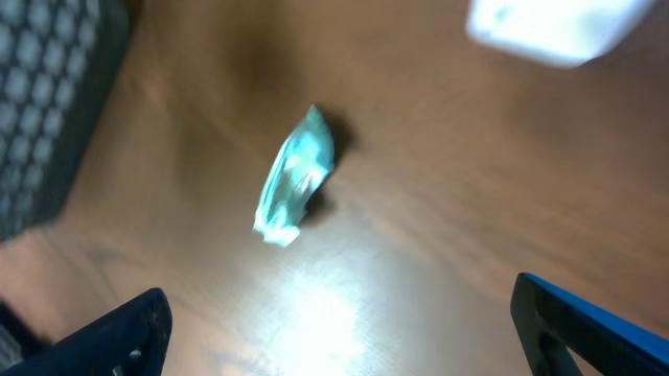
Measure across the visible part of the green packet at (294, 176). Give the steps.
Real size ≈ 4.3 cm
Endpoints: (273, 165), (317, 188)
Size in the image = √((317 − 273)² + (188 − 165)²) = 50 px
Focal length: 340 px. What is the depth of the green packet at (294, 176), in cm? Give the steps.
Distance from the camera = focal length × real size / size in the image = 340 × 4.3 / 50 = 29.2 cm
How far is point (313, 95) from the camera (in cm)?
31.8
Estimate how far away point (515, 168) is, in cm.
26.1
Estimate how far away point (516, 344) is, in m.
0.264
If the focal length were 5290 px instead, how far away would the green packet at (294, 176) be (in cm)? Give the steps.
Distance from the camera = focal length × real size / size in the image = 5290 × 4.3 / 50 = 454.9 cm
